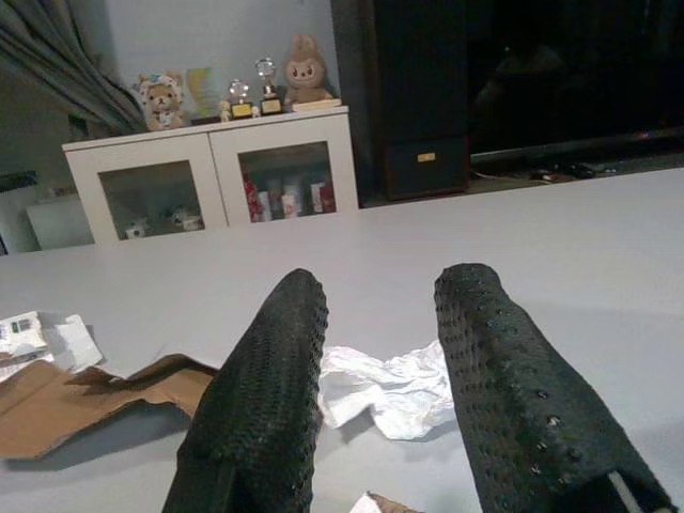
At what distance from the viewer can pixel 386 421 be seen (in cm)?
23.2

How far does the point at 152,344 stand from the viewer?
0.365 m

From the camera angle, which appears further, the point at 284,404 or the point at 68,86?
the point at 68,86

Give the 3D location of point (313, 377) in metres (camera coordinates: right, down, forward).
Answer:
(-0.005, 0.020, 0.071)

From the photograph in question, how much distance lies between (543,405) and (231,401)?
0.043 m

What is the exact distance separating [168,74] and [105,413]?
1.229 metres

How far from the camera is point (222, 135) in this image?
104.4 cm

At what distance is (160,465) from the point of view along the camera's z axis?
9.00 inches

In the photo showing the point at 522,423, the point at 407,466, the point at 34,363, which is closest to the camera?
the point at 522,423

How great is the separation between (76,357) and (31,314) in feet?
0.287

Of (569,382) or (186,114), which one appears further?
(186,114)

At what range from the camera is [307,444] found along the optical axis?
0.065m

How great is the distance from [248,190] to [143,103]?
433mm

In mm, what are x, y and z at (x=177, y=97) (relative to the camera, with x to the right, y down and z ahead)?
(-479, -457, 1228)

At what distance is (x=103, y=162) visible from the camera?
103.1 cm

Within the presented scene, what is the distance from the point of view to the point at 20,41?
1171 millimetres

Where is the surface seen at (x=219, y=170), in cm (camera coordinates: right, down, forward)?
(-31.2, -21.5, 107.1)

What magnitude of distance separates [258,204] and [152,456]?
3.168ft

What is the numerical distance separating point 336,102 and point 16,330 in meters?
0.906

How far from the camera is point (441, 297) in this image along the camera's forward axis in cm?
9.8

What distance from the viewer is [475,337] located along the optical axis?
74 mm

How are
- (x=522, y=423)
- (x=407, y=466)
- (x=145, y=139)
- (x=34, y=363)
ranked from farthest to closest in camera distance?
(x=145, y=139), (x=34, y=363), (x=407, y=466), (x=522, y=423)

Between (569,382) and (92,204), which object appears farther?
(92,204)
